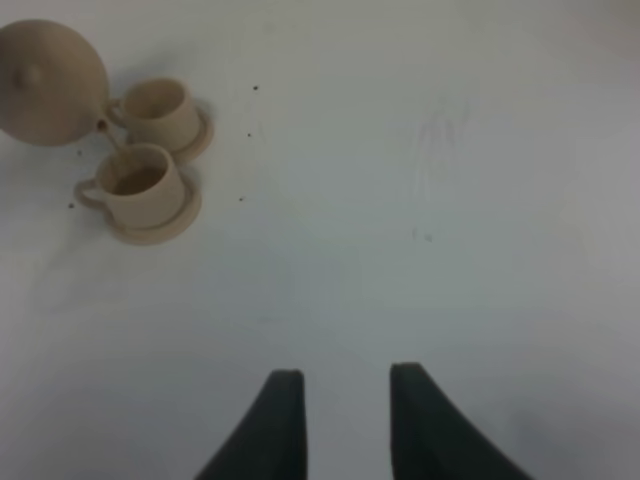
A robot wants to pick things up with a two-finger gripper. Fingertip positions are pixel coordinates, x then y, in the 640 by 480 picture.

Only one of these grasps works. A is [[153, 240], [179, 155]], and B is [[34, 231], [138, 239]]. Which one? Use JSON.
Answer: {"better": "A", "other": "slips"}

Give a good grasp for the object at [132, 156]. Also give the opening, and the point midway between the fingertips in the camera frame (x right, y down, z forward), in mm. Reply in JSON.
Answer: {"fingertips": [[93, 214], [193, 174]], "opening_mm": 77, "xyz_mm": [-132, -34, 453]}

